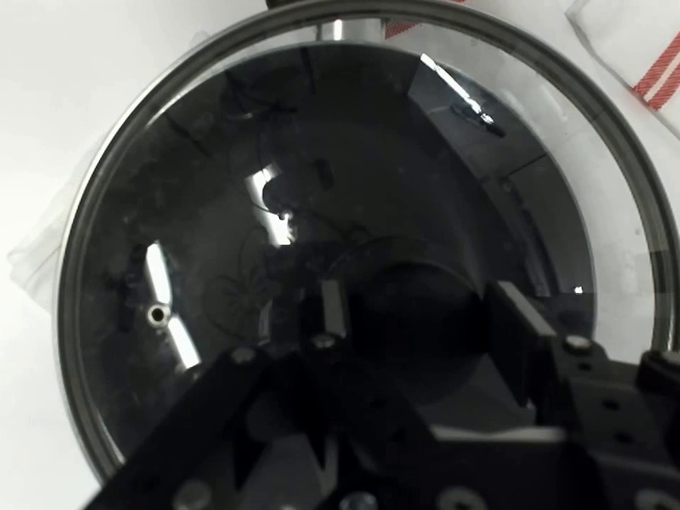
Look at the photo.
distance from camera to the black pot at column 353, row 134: 22 cm.
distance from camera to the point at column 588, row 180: 24 cm.
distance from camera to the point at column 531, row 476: 9 cm.
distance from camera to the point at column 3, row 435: 32 cm.
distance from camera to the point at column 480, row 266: 22 cm.
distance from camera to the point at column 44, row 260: 32 cm.
